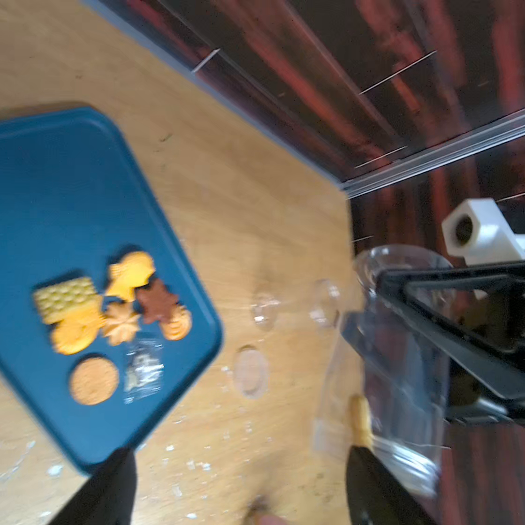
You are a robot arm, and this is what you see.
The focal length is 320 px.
How far forward along the tool axis does the blue tray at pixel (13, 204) sit relative to the gripper's fingertips? Use m. Round it. Answer in JSON.
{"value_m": 0.22}
How far forward along the tool axis does the brown star sit relative to the gripper's fingertips? Use m. Round it. Answer in JSON.
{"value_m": 0.25}
How far forward along the tool axis does the tan cookie at pixel (91, 385) sit relative to the gripper's fingertips? Use m. Round it. Answer in JSON.
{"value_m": 0.17}
Is the blue tray higher or lower than the gripper's aim point in the wrist camera, and by what distance? Use m. Round it. Answer in JSON. Positive means up.
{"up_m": 0.02}
How far does the blue tray sit to either side of the jaws? Use m. Round it. Answer in JSON. Count right as positive.
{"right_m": -0.20}
How far to the side of the end effector does the brown star lie? Use m. Round it. Answer in JSON. Count right as positive.
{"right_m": -0.09}
